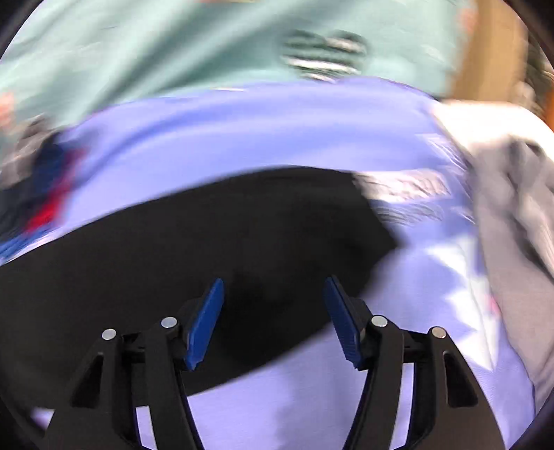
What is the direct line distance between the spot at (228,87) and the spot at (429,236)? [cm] ~37.2cm
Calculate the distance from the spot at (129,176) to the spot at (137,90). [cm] ~18.8cm
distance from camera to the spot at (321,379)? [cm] ~11.8cm
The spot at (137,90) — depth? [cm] ~25.6cm
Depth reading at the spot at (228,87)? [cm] ~30.7cm
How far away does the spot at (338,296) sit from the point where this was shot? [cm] ~9.3cm
